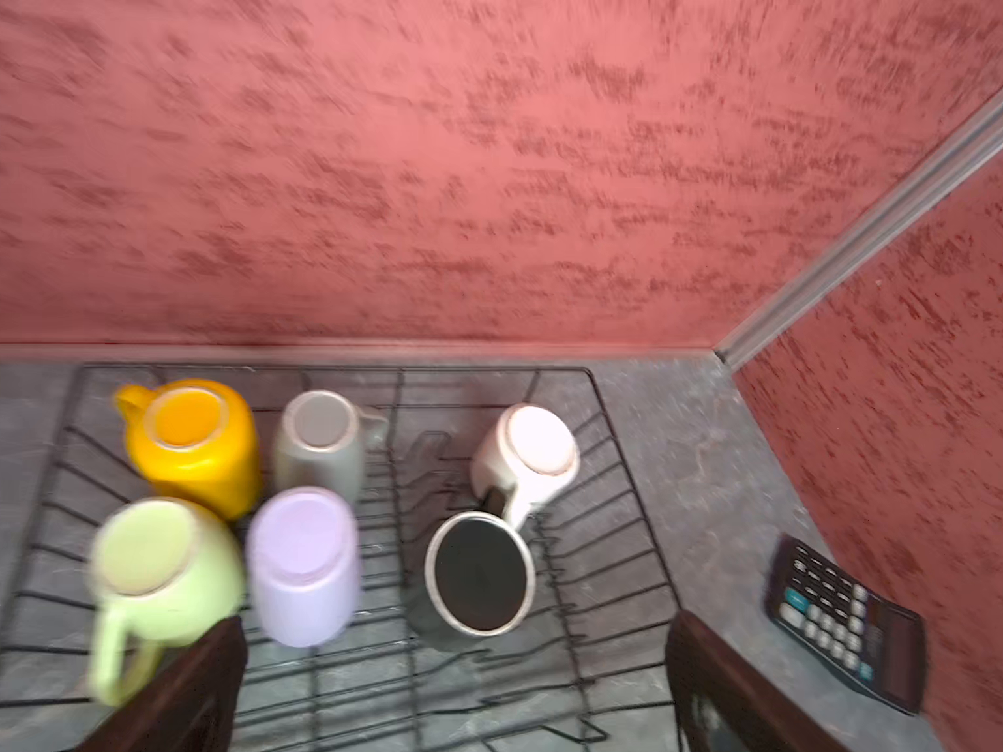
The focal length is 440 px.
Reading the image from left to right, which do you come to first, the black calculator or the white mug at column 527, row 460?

the white mug

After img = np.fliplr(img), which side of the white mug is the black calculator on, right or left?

left

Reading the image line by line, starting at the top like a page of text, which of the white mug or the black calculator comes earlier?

the white mug

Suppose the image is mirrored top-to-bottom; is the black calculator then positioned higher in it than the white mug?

yes

